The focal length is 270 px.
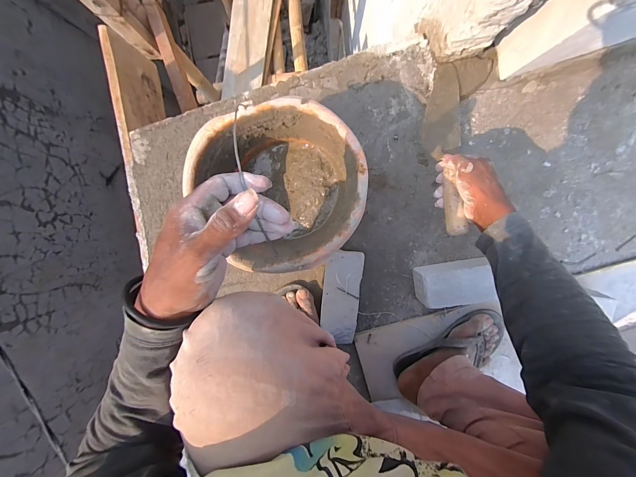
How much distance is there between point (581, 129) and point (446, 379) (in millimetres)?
558

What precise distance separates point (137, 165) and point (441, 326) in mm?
716

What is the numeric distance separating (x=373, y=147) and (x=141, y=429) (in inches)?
21.05

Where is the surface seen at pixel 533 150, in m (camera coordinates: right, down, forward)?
(0.434, -0.177, 0.554)

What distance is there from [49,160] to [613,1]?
242.6 cm

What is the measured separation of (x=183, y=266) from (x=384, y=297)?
48.3 cm

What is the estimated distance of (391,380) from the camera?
1.992 ft

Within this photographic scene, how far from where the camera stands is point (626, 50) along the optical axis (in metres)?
0.525

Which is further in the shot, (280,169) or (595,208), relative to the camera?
(595,208)

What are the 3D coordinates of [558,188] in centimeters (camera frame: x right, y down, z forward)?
(49.0, -10.3, 55.9)

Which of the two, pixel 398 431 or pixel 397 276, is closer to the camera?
pixel 398 431

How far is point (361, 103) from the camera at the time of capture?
1.744 feet

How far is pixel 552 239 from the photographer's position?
573 millimetres

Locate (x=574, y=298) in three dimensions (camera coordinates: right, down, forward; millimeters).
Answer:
(271, 63, 290)

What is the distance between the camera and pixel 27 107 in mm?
1623

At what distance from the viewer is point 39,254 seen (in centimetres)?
152.4

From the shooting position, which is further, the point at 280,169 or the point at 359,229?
the point at 359,229

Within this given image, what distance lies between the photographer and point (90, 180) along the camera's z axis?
1940 mm

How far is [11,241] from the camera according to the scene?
55.71 inches

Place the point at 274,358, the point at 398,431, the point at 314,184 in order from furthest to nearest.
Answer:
1. the point at 314,184
2. the point at 398,431
3. the point at 274,358

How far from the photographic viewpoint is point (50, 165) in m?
1.689

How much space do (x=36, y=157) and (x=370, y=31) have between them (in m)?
1.966

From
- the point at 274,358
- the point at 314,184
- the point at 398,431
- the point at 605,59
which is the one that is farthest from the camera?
the point at 605,59
